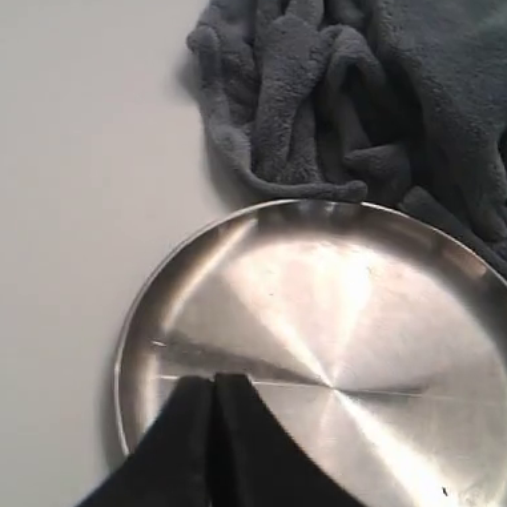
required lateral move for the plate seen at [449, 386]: Right.
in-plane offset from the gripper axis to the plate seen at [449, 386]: Right by 14.2 cm, down by 12.7 cm.
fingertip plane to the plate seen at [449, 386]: 24.2 cm.
